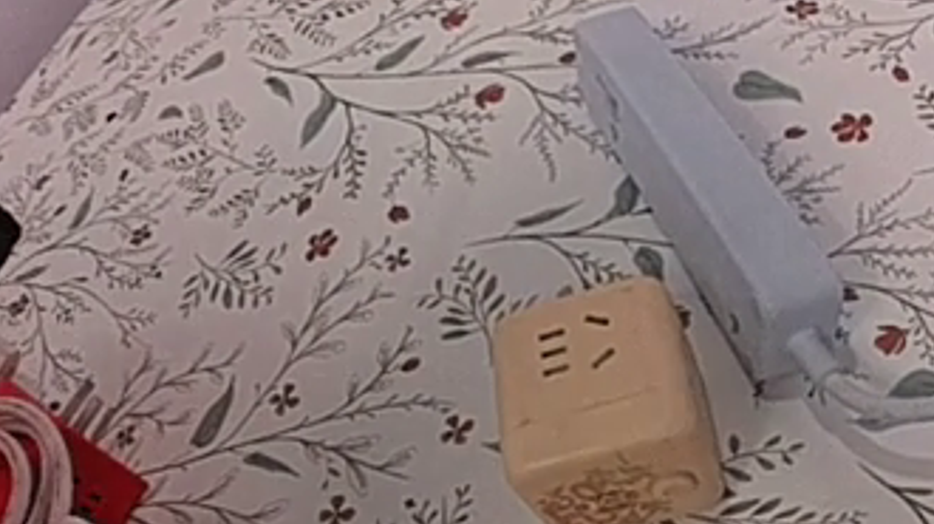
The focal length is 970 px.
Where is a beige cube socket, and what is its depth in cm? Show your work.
Position in the image: (609, 440)
Opposite edges: (501, 441), (700, 385)
Size in pixels = sqrt((700 - 501)^2 + (441 - 385)^2) = 207 px
True size ≈ 5.8 cm
Distance = focal length * true size / size in pixels = 970 * 5.8 / 207 = 27.2 cm
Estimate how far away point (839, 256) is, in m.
0.341
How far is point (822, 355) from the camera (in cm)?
29.1
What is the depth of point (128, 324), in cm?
43.4
